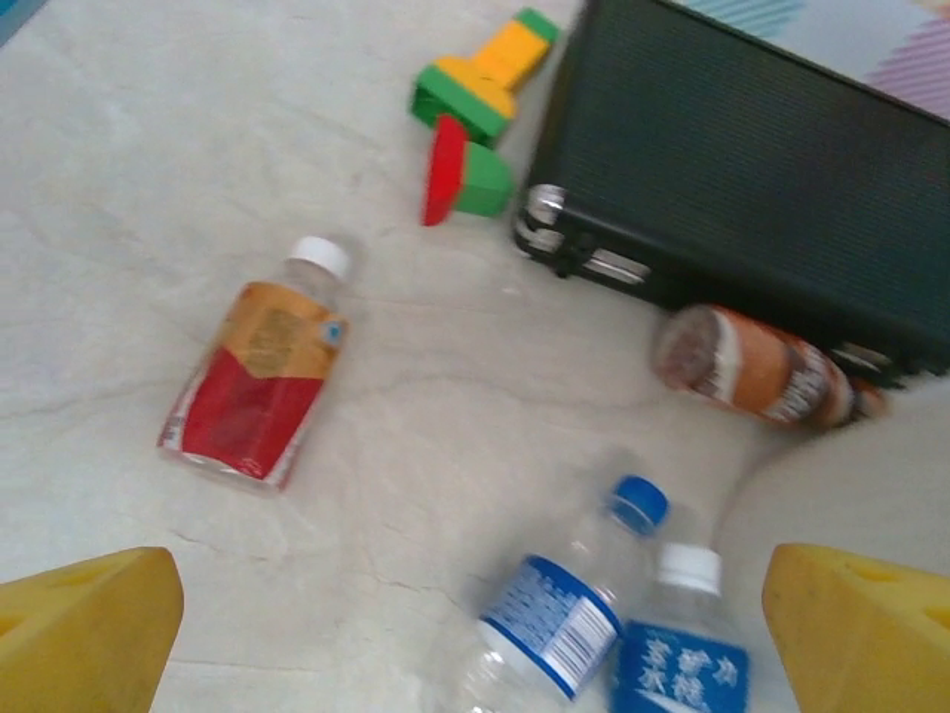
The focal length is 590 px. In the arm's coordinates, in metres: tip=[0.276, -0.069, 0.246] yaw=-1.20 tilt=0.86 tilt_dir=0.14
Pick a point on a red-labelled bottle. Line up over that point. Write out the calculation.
Red-labelled bottle: pixel (251, 379)
Spot straight below the gripper: (354, 583)
Error right in the picture ≈ -0.056 m
Error up in the picture ≈ 0.087 m
Picture right, in the arm's axes = (cos(yaw), sin(yaw)) = (cos(-1.20), sin(-1.20)) = (0.362, -0.932)
Picture up, in the arm's axes = (-sin(yaw), cos(yaw)) = (0.932, 0.362)
Move = error right * picture right + error up * picture up = -0.056 * (0.362, -0.932) + 0.087 * (0.932, 0.362) = (0.061, 0.084) m
New position = tip + move = (0.276, -0.069) + (0.061, 0.084) = (0.337, 0.015) m
Distance to move = sqrt(0.061^2 + 0.084^2) = 0.104 m
Lined up before moving (within 0.02 m)? 0.104 >= 0.02, so no
